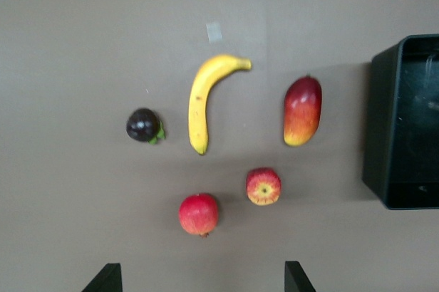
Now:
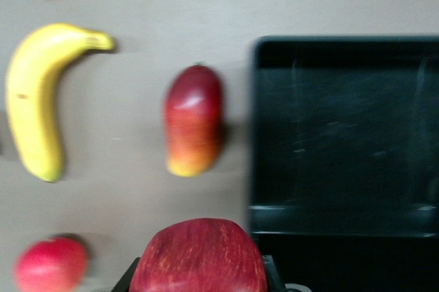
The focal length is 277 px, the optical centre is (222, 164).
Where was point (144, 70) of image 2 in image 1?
[266, 81]
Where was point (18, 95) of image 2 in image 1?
[196, 97]
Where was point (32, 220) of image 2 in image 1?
[179, 185]
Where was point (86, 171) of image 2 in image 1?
[221, 148]
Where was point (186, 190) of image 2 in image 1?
[288, 158]
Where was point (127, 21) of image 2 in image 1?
[258, 51]
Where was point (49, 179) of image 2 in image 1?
[202, 152]
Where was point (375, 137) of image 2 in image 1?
[413, 117]
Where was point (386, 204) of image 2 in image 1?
[423, 163]
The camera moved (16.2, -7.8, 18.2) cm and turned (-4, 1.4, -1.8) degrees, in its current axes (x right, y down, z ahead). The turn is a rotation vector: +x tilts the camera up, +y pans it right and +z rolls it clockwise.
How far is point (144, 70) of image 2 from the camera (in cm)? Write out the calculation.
Match in image 1: (266, 81)
Lens distortion: small
Without the rotation = (266, 81) rotated by (4, -1.4, 1.8) degrees = (263, 61)
Shift in x = 263 − 144 = 119 px
Pixels from centre = 263 − 222 = 41 px
Depth = (focal length × move right − pixels from centre × move ahead) ÷ shift = (277 × 16.2 − 41 × 18.2) ÷ 119 = (4487.4 − 746.2) ÷ 119 = 3741.2 ÷ 119 = 31.4 cm
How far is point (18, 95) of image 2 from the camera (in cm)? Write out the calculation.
Match in image 1: (196, 97)
Lens distortion: small
Without the rotation = (196, 97) rotated by (4, -1.4, 1.8) degrees = (191, 75)
Shift in x = 191 − 18 = 173 px
Pixels from centre = 191 − 222 = -31 px
Depth = (focal length × move right − pixels from centre × move ahead) ÷ shift = (277 × 16.2 − (-31) × 18.2) ÷ 173 = (4487.4 − (-564.2)) ÷ 173 = 5051.6 ÷ 173 = 29.2 cm
